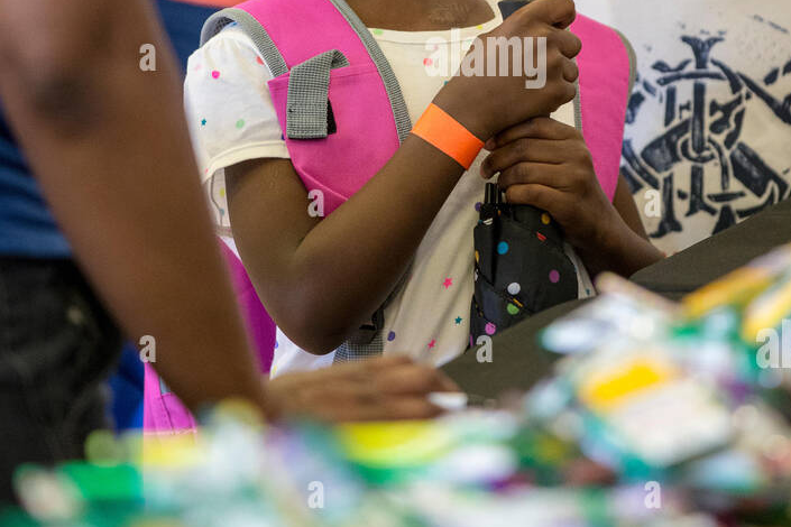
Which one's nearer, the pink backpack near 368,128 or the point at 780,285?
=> Going with the point at 780,285.
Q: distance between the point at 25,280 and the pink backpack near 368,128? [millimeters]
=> Around 464mm.
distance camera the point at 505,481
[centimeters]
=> Roughly 108.0cm from the viewpoint.
